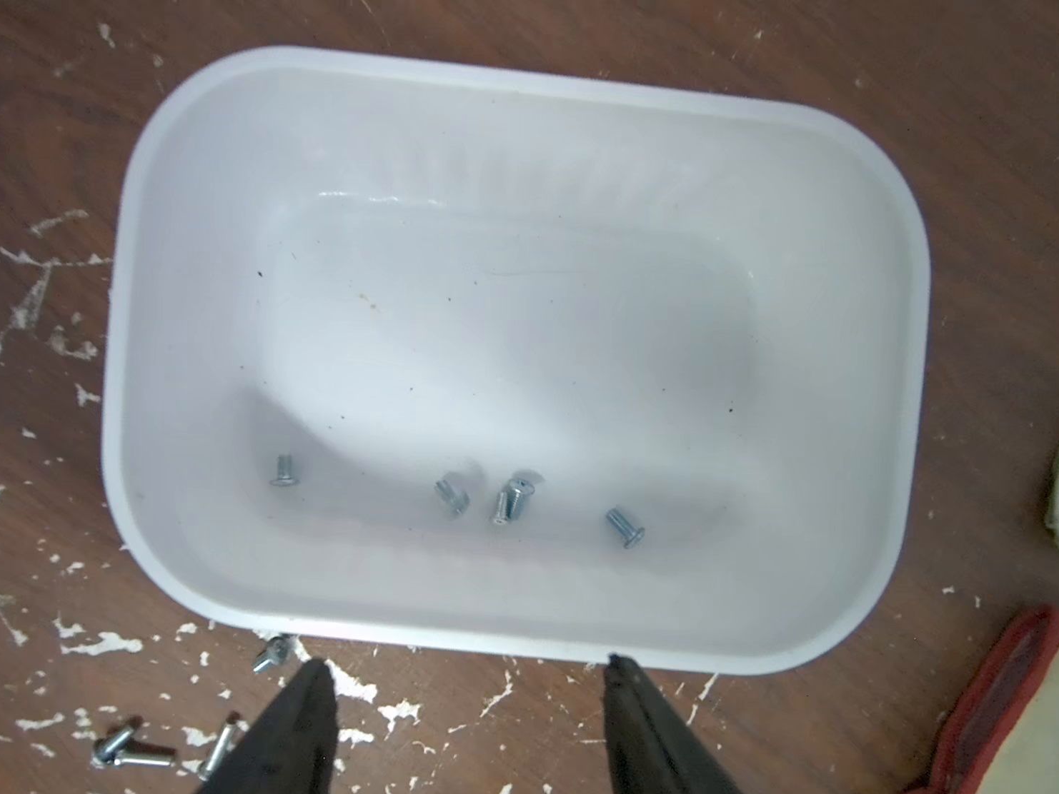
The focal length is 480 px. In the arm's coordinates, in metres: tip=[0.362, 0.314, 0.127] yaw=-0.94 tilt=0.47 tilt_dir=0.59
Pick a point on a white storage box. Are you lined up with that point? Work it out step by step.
White storage box: at (516, 644)
Going straight down, the gripper lands at: (462, 543)
Gap right in the image ≈ 0.016 m
Gap up in the image ≈ -0.014 m
Image right, in the arm's axes = (cos(yaw), sin(yaw)) = (cos(-0.94), sin(-0.94)) = (0.590, -0.808)
Image up, in the arm's axes = (-sin(yaw), cos(yaw)) = (0.808, 0.590)
Move = gap right × image right + gap up × image up = 0.016 × (0.590, -0.808) + (-0.014) × (0.808, 0.590) = (-0.002, -0.021) m
New position = tip + move = (0.362, 0.314) + (-0.002, -0.021) = (0.360, 0.293) m
Length of the move = √((-0.002)² + (-0.021)²) = 0.021 m
Lined up (within 0.02 m)? 0.021 ≥ 0.02, so no
